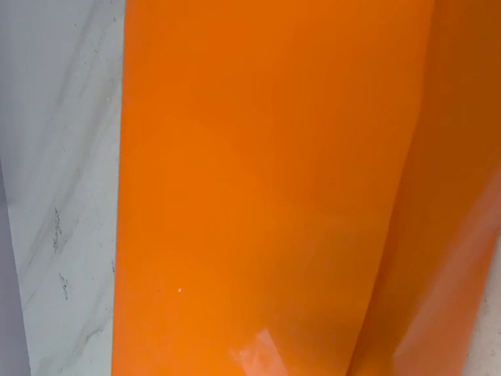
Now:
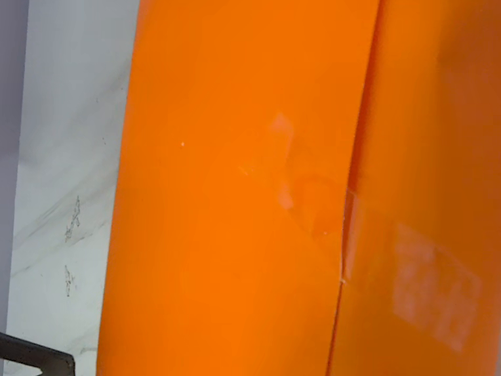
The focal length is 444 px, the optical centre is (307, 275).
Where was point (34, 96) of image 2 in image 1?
[6, 143]
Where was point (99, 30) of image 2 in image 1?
[39, 59]
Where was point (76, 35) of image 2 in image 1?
[24, 73]
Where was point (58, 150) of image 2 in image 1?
[32, 178]
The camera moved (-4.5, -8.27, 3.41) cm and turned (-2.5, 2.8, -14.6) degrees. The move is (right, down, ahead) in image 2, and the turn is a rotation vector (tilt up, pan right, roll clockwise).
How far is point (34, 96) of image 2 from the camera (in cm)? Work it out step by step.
Same point in image 1: (6, 143)
Lens distortion: small, but non-square pixels can throw off triangulation
Estimated depth ≈ 48.0 cm
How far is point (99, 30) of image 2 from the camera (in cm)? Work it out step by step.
Same point in image 1: (39, 59)
Lens distortion: small, but non-square pixels can throw off triangulation
Estimated depth ≈ 37.8 cm
